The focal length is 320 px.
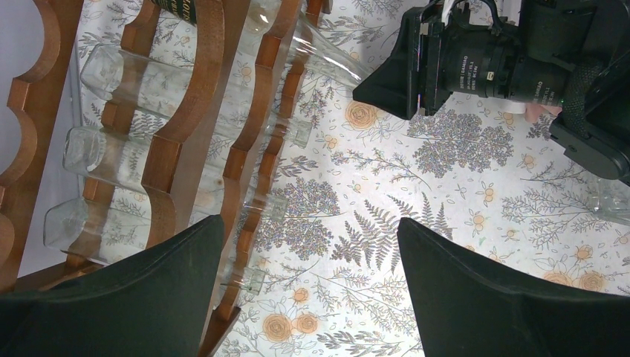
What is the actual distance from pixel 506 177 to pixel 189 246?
0.399m

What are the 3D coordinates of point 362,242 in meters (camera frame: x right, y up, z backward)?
(0.060, -0.077, -0.413)

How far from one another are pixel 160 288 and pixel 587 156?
27.3cm

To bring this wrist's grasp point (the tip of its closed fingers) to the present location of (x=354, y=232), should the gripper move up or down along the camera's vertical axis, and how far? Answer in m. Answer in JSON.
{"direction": "down", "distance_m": 0.046}

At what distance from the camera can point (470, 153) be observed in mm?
395

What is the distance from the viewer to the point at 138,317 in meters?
0.077

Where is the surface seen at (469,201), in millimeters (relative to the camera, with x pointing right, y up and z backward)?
(191, -25, -398)

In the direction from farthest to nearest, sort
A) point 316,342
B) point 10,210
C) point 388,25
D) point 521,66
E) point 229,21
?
point 316,342
point 388,25
point 10,210
point 521,66
point 229,21

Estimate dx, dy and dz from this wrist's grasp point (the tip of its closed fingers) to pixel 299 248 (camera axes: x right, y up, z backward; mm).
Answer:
(-20, -68, -271)

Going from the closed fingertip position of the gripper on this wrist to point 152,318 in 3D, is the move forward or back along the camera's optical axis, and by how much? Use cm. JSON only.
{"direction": "back", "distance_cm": 6.5}

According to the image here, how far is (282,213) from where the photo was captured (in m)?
0.419

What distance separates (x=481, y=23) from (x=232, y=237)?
0.379 meters

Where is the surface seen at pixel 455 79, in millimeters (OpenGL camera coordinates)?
(124, 91, -282)

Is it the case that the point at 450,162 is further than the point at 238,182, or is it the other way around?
the point at 450,162

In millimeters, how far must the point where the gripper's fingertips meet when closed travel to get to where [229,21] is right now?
114

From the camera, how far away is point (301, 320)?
42.6 centimetres

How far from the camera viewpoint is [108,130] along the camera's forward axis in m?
0.407

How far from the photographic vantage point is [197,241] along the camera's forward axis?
0.115 m

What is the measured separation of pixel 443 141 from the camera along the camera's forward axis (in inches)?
15.61

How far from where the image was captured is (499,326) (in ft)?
0.220

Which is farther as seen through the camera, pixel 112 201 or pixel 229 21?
pixel 112 201

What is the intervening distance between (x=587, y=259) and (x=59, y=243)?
25.37 inches

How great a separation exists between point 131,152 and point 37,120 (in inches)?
5.00

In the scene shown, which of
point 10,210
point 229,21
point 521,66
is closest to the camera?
point 229,21

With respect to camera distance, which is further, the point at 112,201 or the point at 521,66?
the point at 112,201

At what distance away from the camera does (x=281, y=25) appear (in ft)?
0.886

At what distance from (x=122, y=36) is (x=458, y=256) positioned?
462 mm
